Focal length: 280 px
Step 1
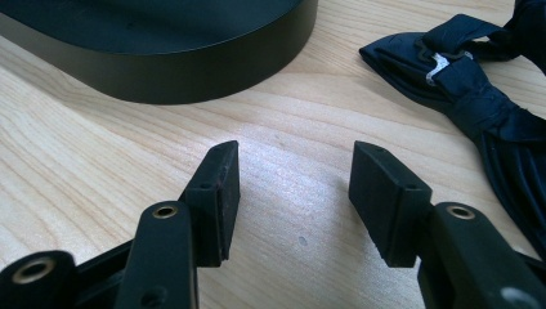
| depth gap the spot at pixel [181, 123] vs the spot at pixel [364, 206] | 4.1 cm. |
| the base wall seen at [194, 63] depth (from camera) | 11.1 cm. |
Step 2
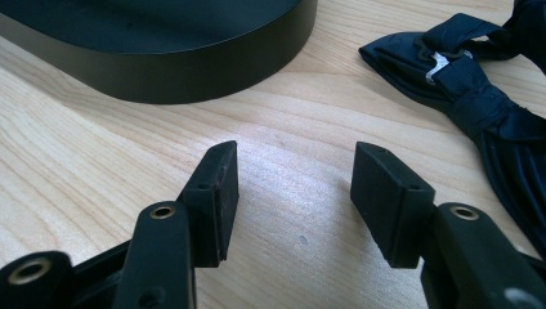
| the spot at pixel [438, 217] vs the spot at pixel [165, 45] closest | The spot at pixel [438, 217]. |
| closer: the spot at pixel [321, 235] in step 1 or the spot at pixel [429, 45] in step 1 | The spot at pixel [321, 235] in step 1. |
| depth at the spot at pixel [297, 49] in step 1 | 14.2 cm. |
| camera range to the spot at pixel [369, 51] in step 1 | 13.8 cm. |
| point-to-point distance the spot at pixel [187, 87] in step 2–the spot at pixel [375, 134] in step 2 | 8.5 cm. |
